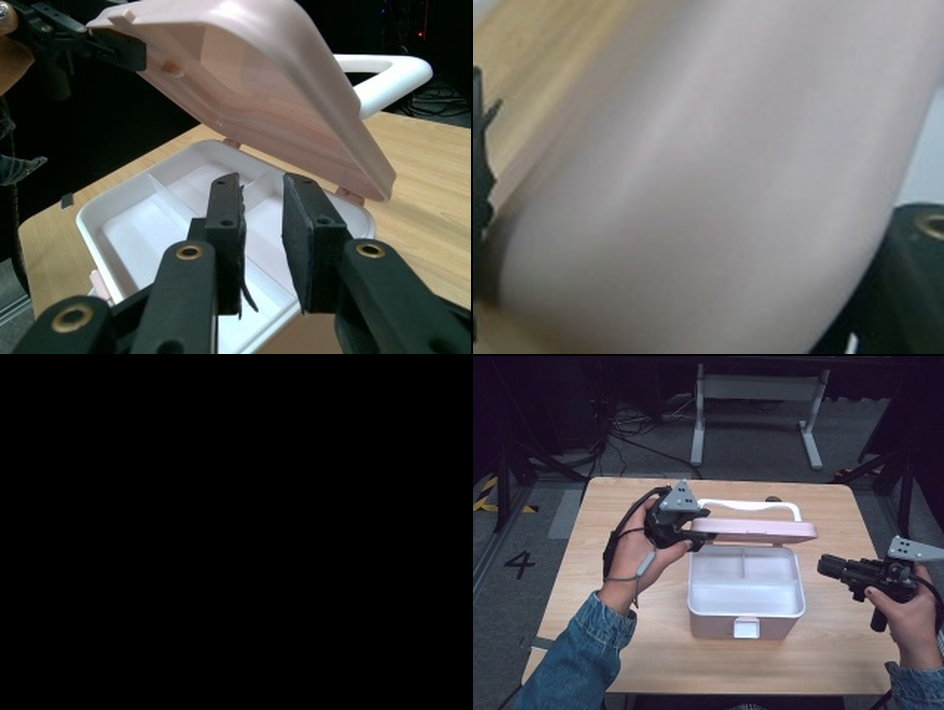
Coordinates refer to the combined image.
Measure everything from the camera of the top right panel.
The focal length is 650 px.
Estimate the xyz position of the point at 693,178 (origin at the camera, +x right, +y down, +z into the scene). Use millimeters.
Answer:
(-2, 0, 77)

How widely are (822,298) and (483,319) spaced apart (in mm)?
44

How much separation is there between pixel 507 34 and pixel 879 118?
40.9cm

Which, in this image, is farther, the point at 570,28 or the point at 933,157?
the point at 570,28

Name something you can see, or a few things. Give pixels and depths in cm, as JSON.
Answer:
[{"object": "lid", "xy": [759, 82], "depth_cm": 8.2}]

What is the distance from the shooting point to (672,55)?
0.082 metres

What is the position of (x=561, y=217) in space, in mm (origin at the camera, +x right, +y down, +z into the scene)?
(-18, 5, 78)

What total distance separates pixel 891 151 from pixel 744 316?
2.8 cm

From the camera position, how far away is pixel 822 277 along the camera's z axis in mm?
79

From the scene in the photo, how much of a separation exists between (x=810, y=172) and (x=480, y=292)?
0.148 feet

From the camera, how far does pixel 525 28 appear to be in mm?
454

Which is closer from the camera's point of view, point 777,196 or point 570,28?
point 777,196

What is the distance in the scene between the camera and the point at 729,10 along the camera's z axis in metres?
0.085

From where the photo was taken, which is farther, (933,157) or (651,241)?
(933,157)

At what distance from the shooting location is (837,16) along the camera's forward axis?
0.088 metres

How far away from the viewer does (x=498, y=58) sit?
0.436 meters

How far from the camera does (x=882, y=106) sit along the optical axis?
8.7cm

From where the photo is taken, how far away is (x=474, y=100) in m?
0.102
